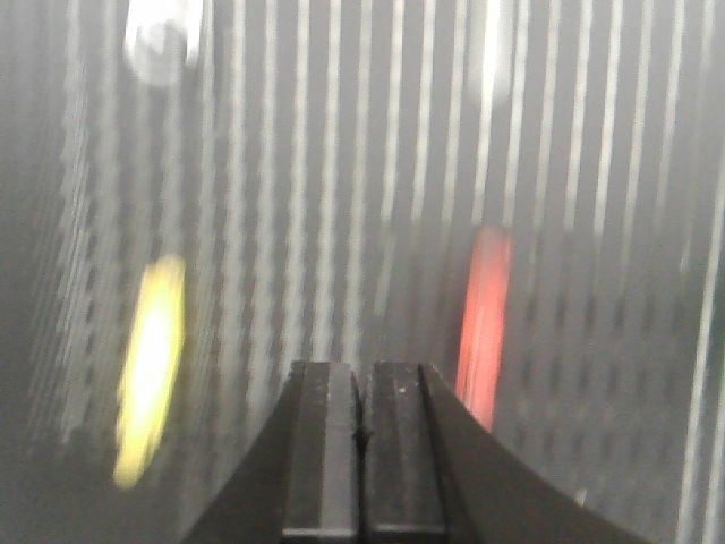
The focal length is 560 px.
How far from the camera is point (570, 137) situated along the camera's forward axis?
0.298 metres

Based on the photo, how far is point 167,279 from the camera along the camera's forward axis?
292 mm

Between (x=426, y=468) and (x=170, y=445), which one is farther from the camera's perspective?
(x=170, y=445)

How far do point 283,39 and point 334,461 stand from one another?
0.247 metres

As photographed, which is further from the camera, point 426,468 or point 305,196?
point 305,196

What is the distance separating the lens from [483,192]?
11.75 inches

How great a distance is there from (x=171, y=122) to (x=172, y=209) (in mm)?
43

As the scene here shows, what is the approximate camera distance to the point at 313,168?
29.0 cm

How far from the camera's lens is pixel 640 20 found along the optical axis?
0.284m

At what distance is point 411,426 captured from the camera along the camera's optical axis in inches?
3.61

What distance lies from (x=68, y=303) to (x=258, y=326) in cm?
9.7

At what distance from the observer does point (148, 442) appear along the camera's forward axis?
0.300 meters

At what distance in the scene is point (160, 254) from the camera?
29.1 centimetres

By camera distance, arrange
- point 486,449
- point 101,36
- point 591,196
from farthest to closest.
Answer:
point 591,196, point 101,36, point 486,449

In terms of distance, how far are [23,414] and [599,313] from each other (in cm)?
31.0

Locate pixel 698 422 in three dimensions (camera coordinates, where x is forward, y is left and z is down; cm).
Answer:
(31.9, -18.9, 9.5)

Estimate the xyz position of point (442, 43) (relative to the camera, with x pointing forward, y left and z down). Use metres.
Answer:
(0.280, -0.040, -0.104)

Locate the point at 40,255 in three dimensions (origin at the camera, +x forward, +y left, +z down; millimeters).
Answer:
(287, 163, 1)

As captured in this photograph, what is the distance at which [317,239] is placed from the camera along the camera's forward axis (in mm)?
295

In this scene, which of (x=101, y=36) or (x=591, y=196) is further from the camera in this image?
(x=591, y=196)

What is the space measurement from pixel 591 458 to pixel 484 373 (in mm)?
80

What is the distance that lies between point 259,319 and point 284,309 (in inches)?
0.55

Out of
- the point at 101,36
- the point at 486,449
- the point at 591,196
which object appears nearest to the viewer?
the point at 486,449
